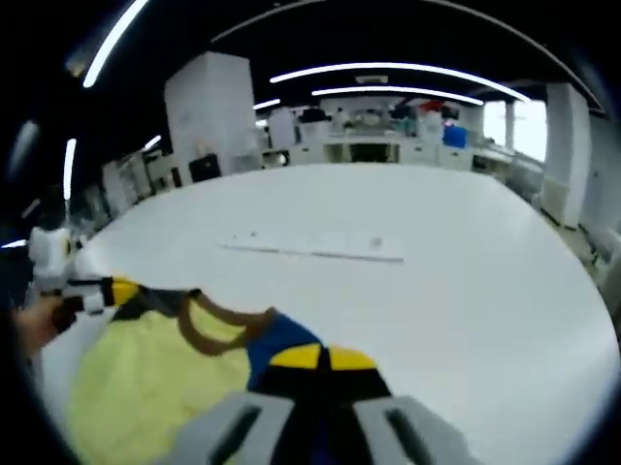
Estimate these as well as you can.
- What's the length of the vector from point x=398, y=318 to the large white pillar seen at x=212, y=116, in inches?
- about 111.9 in
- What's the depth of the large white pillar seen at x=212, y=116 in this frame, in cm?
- about 189.1 cm
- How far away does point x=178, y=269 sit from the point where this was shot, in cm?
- about 28.5 cm
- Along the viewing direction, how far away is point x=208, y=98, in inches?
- about 68.7 in
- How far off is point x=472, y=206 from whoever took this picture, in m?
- about 0.350 m
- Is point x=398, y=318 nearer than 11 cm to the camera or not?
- no
